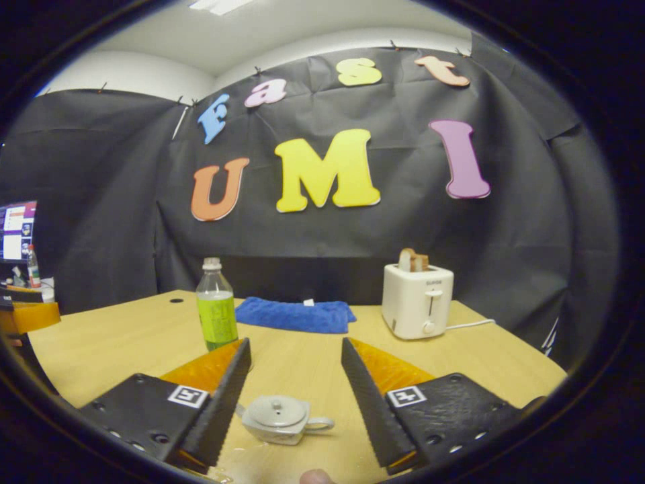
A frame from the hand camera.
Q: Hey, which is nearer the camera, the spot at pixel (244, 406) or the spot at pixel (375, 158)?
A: The spot at pixel (244, 406), by the look of it.
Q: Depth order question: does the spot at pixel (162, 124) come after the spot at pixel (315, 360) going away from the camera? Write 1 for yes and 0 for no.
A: 1
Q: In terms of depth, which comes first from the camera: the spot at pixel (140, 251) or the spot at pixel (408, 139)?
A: The spot at pixel (408, 139) is closer to the camera.
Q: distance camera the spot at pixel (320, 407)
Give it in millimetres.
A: Approximately 201 mm.
